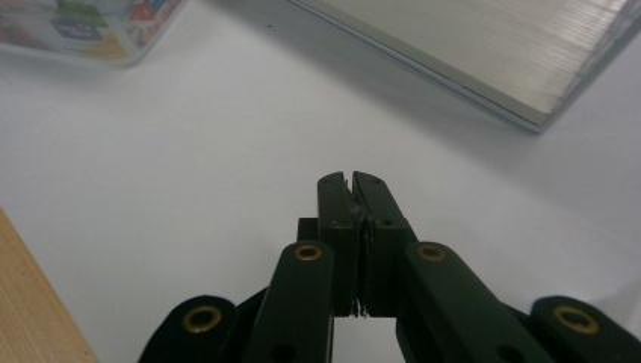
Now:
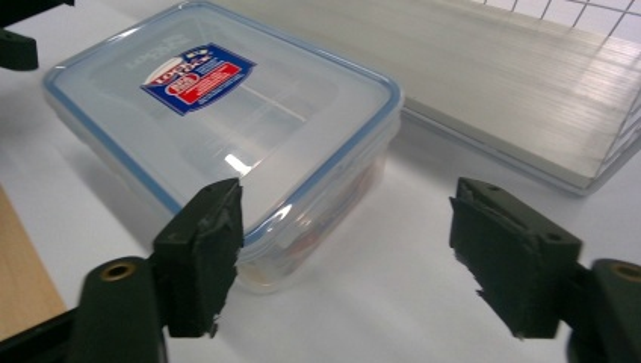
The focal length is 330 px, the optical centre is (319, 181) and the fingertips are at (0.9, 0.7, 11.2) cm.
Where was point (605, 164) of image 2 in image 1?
[562, 100]
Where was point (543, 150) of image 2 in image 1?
[506, 87]
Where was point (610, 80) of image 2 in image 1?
[581, 20]
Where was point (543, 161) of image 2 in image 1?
[504, 96]
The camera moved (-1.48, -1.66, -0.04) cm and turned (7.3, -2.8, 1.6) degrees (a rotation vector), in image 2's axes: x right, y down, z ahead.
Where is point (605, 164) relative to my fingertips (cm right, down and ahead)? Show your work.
In image 1: (562, 100)
Lens distortion: small
With the camera's turn undone = (562, 100) rotated by (-7.3, 2.8, -1.6) degrees = (580, 134)
Disparity in y = 134 - 164 = -30 px
Pixels from centre = 134 - 181 = -47 px
Depth = (focal length · move down - pixels from centre · move ahead) / disparity = (330 · (-1.66) - (-47) · (-0.04)) / (-30) = (-547.8 - 1.88) / (-30) = -549.68 / (-30) = 18.3 cm
Right of the camera ≈ 16.0 cm
Down from the camera ≈ -1.0 cm
Offset = (right, down, depth) - fingertips = (16.0, -1.0, 18.3) - (0.9, 0.7, 11.2) = (15.1, -1.7, 7.1) cm
Between the fingers? no
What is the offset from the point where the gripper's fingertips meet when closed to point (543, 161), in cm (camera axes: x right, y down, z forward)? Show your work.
In image 1: (504, 96)
Lens distortion: small
With the camera's turn undone = (504, 96) rotated by (-7.3, 2.8, -1.6) degrees = (519, 133)
Disparity in y = 133 - 161 = -28 px
Pixels from centre = 133 - 181 = -48 px
Depth = (focal length · move down - pixels from centre · move ahead) / disparity = (330 · (-1.66) - (-48) · (-0.04)) / (-28) = (-547.8 - 1.92) / (-28) = -549.72 / (-28) = 19.6 cm
Right of the camera = (x - centre x) · depth / focal length = (543 - 319) · 19.6 / 330 = 13.3 cm
Down from the camera = (y - centre y) · depth / focal length = (161 - 181) · 19.6 / 330 = -1.2 cm
Offset = (right, down, depth) - fingertips = (13.3, -1.2, 19.6) - (0.9, 0.7, 11.2) = (12.4, -1.9, 8.4) cm
Between the fingers? no
